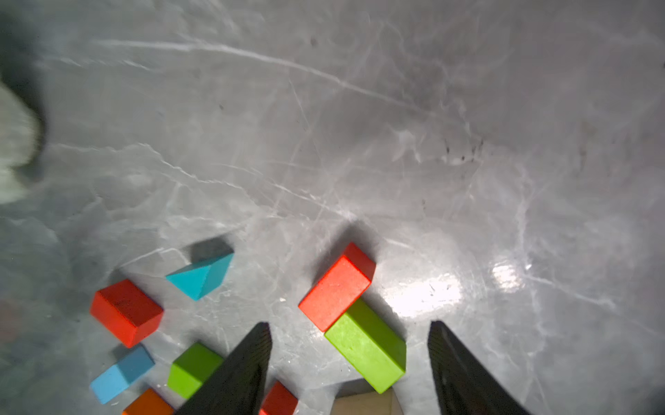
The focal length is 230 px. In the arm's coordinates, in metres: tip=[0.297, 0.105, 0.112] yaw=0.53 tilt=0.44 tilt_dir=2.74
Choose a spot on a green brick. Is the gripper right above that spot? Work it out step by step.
Green brick: at (365, 345)
Going straight down, the gripper lands at: (374, 252)
Offset right in the picture ≈ -0.001 m
Offset up in the picture ≈ -0.062 m
Picture right, in the arm's axes = (cos(yaw), sin(yaw)) = (cos(0.53), sin(0.53)) = (0.863, 0.506)
Picture up, in the arm's axes = (-sin(yaw), cos(yaw)) = (-0.506, 0.863)
Move = offset right × picture right + offset up × picture up = -0.001 × (0.863, 0.506) + (-0.062) × (-0.506, 0.863) = (0.031, -0.054) m
Goal = tip + move = (0.297, 0.105) + (0.031, -0.054) = (0.328, 0.051) m
Length of the move = √(0.031² + (-0.054)²) = 0.062 m
Lined up (within 0.02 m)? 0.062 ≥ 0.02, so no
